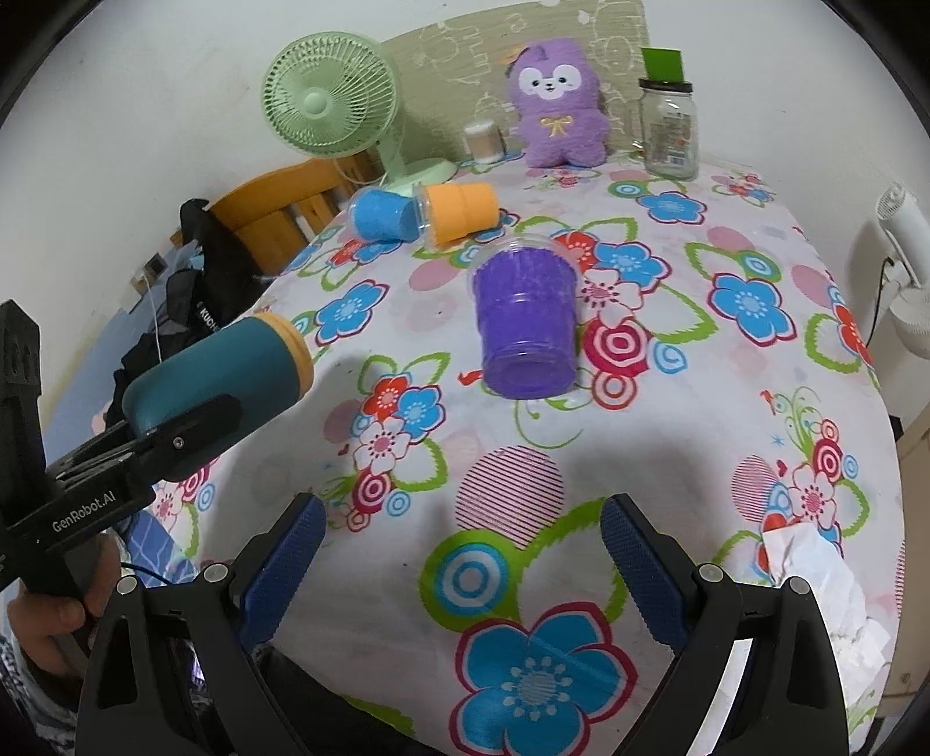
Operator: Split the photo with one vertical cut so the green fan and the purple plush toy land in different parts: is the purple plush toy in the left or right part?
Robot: right
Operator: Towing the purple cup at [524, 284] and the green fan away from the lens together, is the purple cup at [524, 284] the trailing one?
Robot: yes
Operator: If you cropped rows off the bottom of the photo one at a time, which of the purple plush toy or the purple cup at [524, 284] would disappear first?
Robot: the purple cup
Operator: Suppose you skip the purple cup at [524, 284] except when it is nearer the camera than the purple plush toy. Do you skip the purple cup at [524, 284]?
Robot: no
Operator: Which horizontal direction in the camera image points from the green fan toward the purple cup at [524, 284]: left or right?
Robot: right
